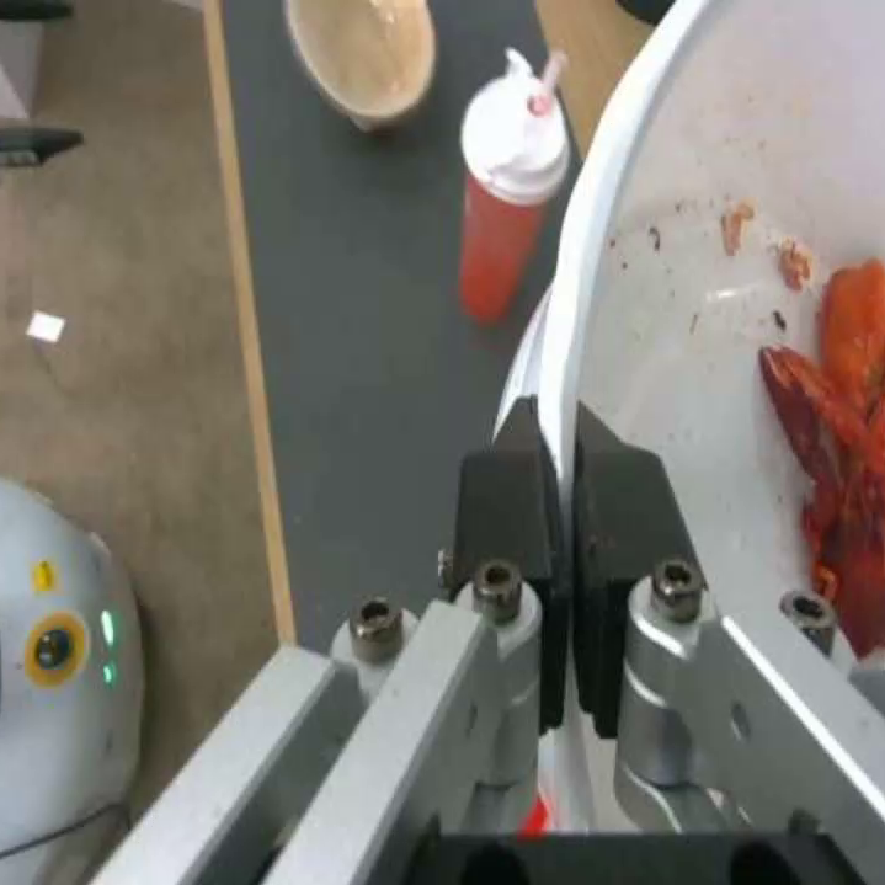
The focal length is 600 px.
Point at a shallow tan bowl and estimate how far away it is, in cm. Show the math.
Location: (368, 51)
Endpoints: (304, 65), (433, 65)
Span in the image = 433 − 304 = 129 px
Real span ≈ 13.5 cm
Depth = focal length × real span / span in the image = 600 × 13.5 / 129 = 62.8 cm
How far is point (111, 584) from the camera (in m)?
1.04
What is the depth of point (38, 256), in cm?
135.6
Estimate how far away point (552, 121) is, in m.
0.49
